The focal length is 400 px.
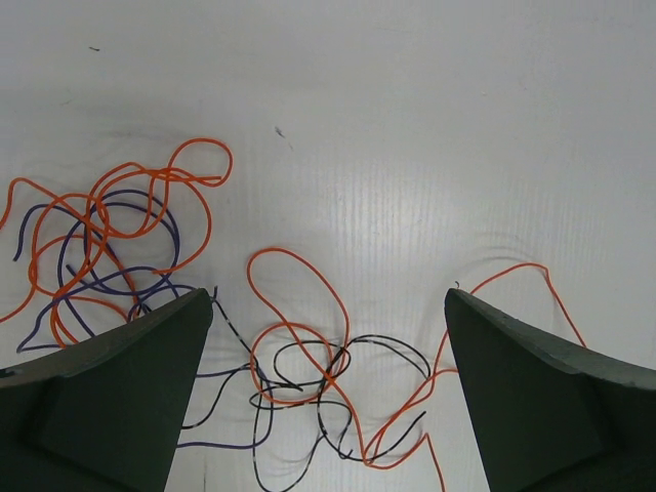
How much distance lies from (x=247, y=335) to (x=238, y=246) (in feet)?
0.19

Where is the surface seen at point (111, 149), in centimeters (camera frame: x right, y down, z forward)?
(-11.3, -6.0, 22.6)

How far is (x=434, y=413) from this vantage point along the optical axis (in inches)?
11.25

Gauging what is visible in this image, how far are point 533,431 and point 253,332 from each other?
19.1 cm

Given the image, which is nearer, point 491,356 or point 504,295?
point 491,356

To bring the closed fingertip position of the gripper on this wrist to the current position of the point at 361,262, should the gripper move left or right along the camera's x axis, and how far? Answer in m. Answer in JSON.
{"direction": "right", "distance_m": 0.031}

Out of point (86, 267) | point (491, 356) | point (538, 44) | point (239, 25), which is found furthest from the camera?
point (538, 44)

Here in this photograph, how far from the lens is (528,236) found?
275mm

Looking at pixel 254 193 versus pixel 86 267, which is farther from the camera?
pixel 254 193

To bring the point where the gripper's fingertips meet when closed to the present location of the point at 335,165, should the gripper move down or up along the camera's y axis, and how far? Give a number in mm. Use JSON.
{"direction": "up", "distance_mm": 72}

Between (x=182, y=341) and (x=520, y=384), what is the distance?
0.09 metres

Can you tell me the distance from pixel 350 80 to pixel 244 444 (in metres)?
0.24

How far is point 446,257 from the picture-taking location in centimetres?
26.7

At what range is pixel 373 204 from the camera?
0.833 feet

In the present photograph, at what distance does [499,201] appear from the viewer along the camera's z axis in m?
0.27

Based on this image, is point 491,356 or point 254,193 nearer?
point 491,356

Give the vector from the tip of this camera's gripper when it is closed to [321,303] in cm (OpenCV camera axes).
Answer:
(0.6, 1.4, 10.9)

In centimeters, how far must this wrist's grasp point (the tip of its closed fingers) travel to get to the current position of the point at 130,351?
6.9

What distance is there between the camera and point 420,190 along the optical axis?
0.26 metres

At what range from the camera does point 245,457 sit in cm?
27.0

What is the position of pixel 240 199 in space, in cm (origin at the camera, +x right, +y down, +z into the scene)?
(-4.4, -3.3, 24.1)

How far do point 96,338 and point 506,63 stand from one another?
27.4 centimetres

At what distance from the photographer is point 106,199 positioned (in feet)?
0.75

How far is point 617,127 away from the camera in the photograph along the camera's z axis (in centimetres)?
27.1

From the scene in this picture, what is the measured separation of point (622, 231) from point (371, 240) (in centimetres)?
19.4

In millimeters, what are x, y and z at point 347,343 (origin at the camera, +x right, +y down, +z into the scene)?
(21, 57, 262)

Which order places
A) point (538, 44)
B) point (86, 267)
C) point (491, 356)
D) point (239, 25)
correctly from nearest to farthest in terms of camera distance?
point (491, 356) < point (86, 267) < point (239, 25) < point (538, 44)
